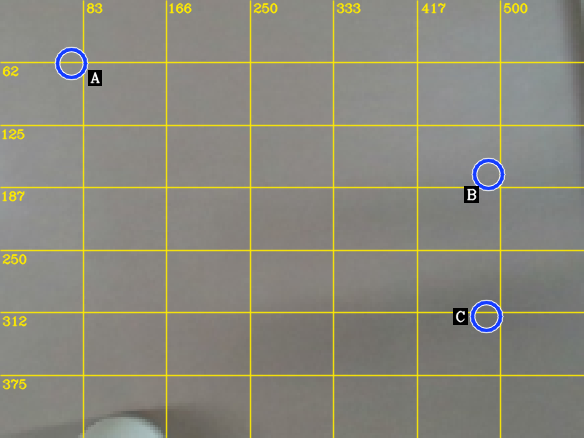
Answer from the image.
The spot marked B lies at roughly 45.5 centimetres from the camera.
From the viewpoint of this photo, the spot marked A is 41.4 centimetres away.
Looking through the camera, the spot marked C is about 45.7 centimetres away.
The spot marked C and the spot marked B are 8.4 centimetres apart.
